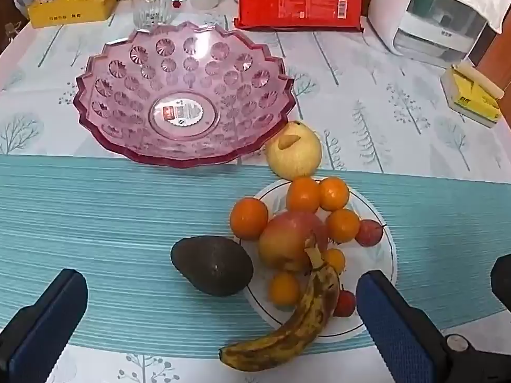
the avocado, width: approximately 7.5 centimetres
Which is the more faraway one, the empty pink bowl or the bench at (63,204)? the empty pink bowl
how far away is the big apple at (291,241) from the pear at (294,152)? approximately 11.5 centimetres
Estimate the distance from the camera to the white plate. approximately 34.7 centimetres
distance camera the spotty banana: approximately 27.3 centimetres
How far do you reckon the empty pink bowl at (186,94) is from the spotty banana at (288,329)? approximately 34.7 centimetres
